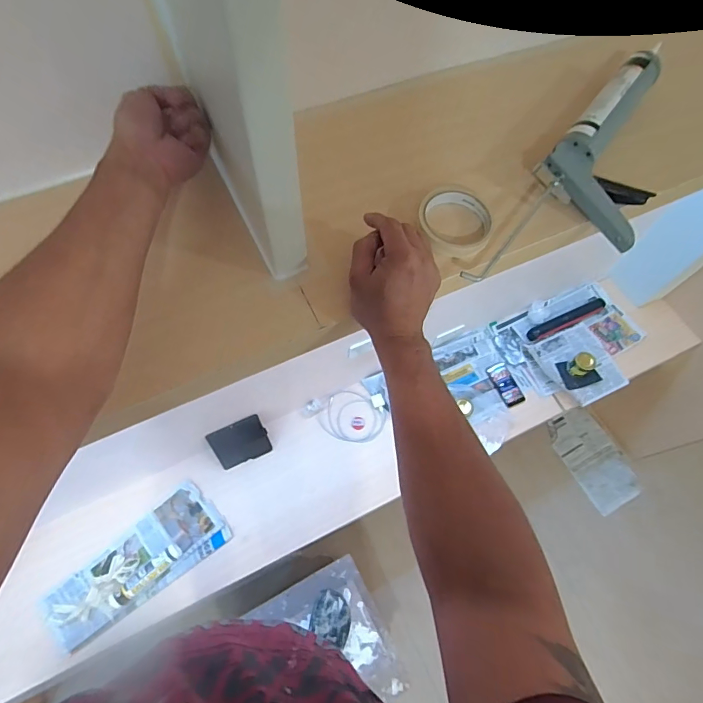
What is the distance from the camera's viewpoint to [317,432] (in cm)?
144.2

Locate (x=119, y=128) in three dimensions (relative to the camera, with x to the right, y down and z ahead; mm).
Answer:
(-219, -210, 404)

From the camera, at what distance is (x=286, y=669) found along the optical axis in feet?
1.043

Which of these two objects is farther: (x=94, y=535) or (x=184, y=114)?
(x=94, y=535)

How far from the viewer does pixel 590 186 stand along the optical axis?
1.644ft

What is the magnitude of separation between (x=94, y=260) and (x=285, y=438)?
1136 mm

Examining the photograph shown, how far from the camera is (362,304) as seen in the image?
43.9 centimetres

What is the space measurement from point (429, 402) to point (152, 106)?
0.390 meters

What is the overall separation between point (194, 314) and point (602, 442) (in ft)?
6.975

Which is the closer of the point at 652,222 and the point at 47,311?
the point at 47,311

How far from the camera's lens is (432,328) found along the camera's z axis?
1481mm

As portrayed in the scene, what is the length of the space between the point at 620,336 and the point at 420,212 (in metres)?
1.347

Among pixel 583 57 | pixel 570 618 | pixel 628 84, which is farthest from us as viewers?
pixel 570 618

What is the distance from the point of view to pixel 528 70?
63.2cm

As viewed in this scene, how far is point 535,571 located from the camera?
320mm

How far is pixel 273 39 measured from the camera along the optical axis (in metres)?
0.537

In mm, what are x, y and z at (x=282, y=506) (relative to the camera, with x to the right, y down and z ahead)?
(-217, 486, 1341)

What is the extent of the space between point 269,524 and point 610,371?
1.233 metres

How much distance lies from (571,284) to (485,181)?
1.222 metres

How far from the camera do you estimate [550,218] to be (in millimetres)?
516

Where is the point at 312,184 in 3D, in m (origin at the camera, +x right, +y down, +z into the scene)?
(-0.048, -0.203, 0.522)

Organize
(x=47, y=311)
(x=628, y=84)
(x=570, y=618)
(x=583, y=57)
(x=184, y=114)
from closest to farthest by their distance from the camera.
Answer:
1. (x=47, y=311)
2. (x=184, y=114)
3. (x=628, y=84)
4. (x=583, y=57)
5. (x=570, y=618)

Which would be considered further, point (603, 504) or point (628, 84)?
point (603, 504)
